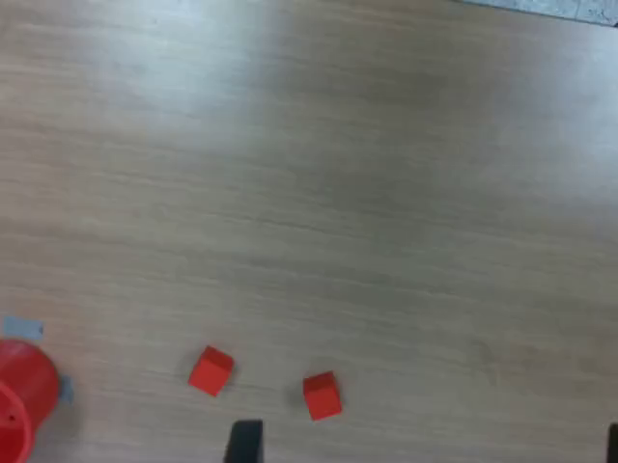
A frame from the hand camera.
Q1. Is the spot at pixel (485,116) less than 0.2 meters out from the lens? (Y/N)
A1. N

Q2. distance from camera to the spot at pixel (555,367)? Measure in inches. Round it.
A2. 20 inches

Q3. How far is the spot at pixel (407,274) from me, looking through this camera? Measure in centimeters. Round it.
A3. 48 centimeters

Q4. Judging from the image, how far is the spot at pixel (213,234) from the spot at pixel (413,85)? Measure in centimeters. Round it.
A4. 19 centimeters

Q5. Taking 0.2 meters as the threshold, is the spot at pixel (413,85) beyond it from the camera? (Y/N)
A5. Y

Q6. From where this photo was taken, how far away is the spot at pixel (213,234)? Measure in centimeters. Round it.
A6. 47 centimeters

